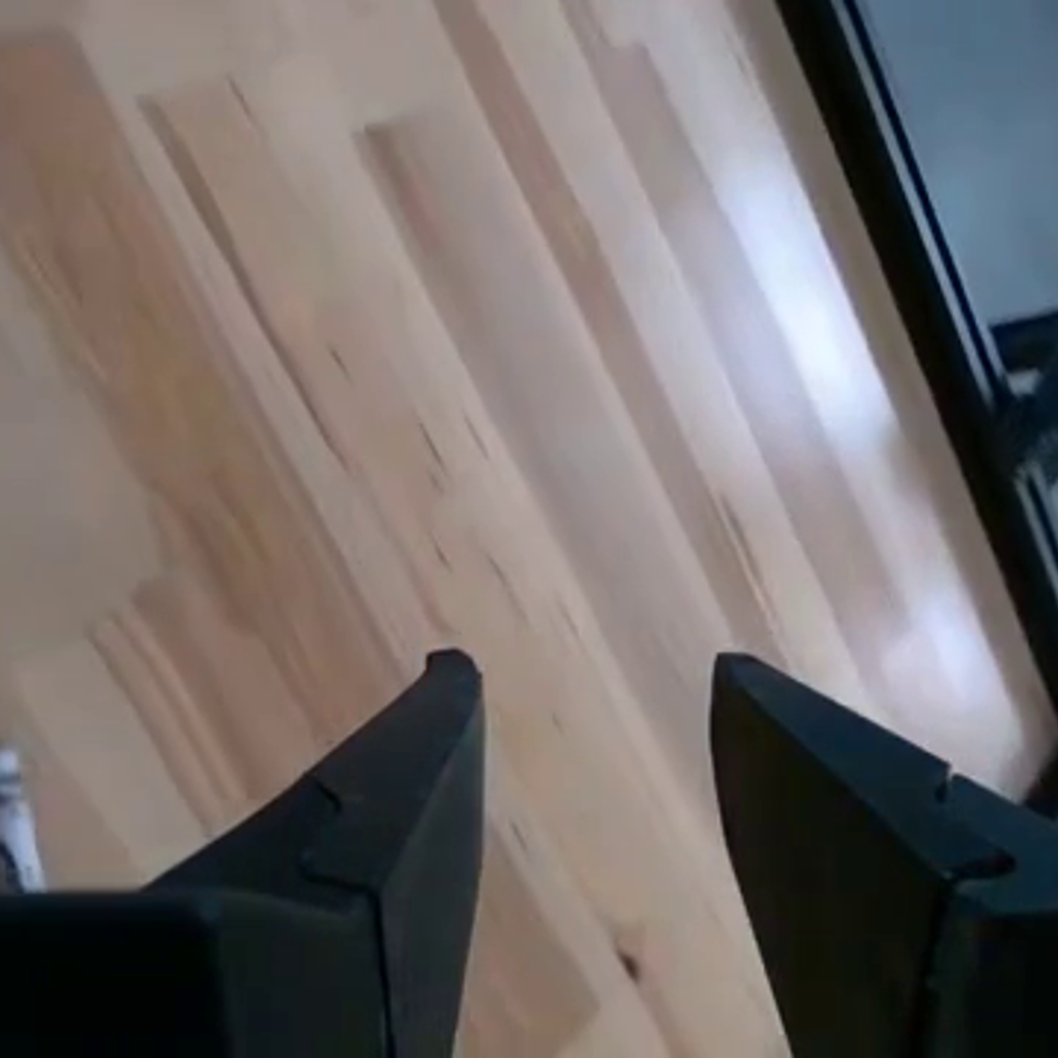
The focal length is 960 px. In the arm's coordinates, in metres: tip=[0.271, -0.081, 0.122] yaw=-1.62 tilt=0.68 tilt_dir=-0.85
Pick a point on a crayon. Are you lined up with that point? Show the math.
Crayon: pixel (4, 812)
Going straight down, the gripper lands at: (276, 650)
Error right in the picture ~ -0.058 m
Error up in the picture ~ -0.032 m
Picture right, in the arm's axes = (cos(yaw), sin(yaw)) = (cos(-1.62), sin(-1.62)) = (-0.049, -0.999)
Picture up, in the arm's axes = (-sin(yaw), cos(yaw)) = (0.999, -0.049)
Move = error right * picture right + error up * picture up = -0.058 * (-0.049, -0.999) + (-0.032) * (0.999, -0.049) = (-0.029, 0.060) m
New position = tip + move = (0.271, -0.081) + (-0.029, 0.060) = (0.242, -0.021) m
Distance to move = sqrt((-0.029)**2 + 0.060**2) = 0.067 m
Lined up (within 0.02 m)? 0.067 >= 0.02, so no
